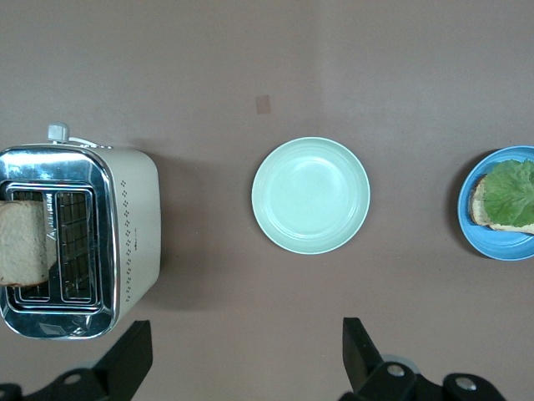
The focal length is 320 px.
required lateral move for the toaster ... left
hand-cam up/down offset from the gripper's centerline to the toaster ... 5.8 cm up
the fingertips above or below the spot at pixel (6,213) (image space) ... below
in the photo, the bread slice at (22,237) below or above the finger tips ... above
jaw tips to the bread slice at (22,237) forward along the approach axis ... 21.2 cm
